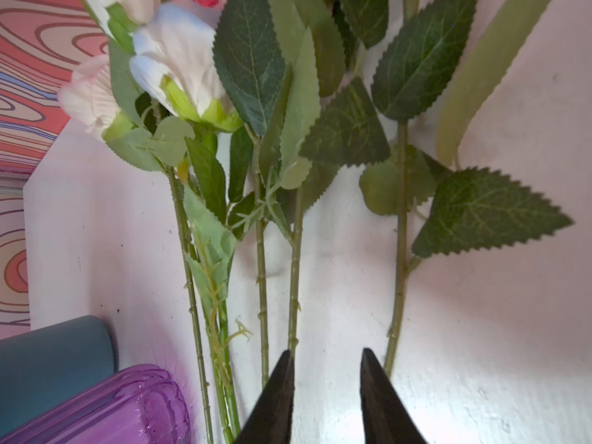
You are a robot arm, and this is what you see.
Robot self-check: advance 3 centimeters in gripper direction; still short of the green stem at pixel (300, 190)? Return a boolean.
true
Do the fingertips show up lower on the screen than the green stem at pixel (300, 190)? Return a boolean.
true
